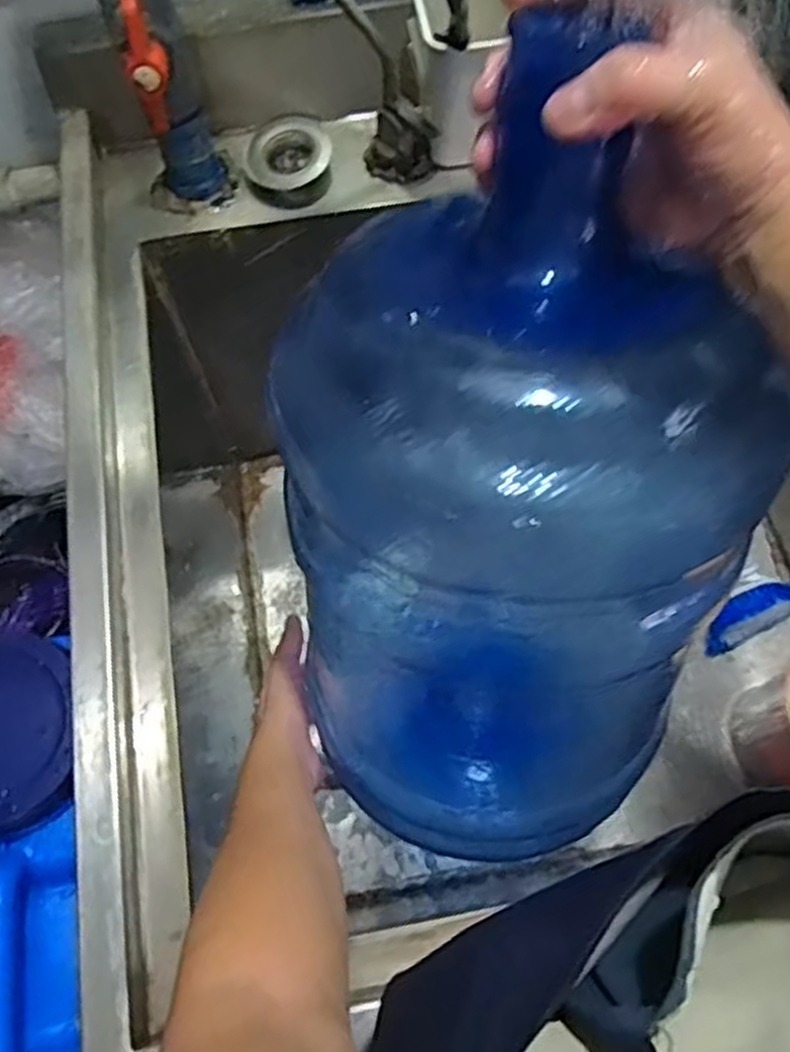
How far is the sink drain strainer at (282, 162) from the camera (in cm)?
63.4
